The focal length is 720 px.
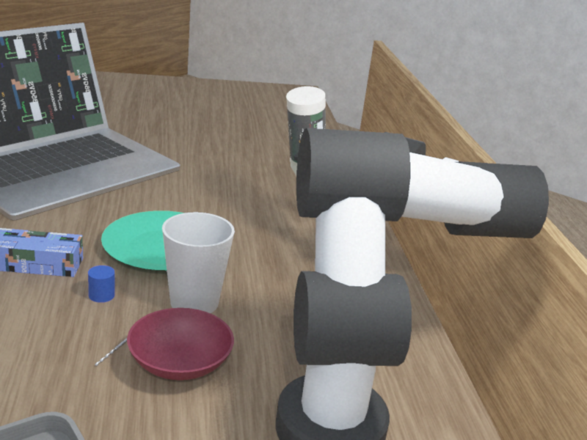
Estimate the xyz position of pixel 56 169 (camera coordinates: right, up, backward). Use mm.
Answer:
(-405, 87, -1239)

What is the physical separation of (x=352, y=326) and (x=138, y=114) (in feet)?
3.389

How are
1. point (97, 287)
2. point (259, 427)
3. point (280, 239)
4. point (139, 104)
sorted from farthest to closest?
1. point (139, 104)
2. point (280, 239)
3. point (97, 287)
4. point (259, 427)

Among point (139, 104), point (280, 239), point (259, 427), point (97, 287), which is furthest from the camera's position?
point (139, 104)

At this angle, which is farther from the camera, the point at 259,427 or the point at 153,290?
the point at 153,290

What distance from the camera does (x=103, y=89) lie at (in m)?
1.679

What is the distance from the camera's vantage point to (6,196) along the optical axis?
1134 mm

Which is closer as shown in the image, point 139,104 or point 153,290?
point 153,290

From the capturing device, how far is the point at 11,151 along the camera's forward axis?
4.216 ft

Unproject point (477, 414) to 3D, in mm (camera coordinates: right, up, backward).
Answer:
(207, -220, -816)

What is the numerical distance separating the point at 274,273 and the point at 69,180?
1.349 ft

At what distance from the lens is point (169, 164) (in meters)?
1.308

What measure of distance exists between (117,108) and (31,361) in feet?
2.820

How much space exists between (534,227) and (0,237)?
2.254 ft

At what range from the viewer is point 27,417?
70.6 cm

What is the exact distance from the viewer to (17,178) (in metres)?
1.192

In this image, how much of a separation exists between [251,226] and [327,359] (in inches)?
20.15

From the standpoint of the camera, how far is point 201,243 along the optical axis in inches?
37.51

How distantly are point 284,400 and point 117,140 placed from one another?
788 mm

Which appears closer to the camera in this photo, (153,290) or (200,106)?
(153,290)

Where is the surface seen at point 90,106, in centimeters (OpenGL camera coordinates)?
(-39.4, 22.0, -140.6)

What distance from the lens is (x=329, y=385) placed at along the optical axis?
0.699 m

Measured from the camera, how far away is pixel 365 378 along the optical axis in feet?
2.301
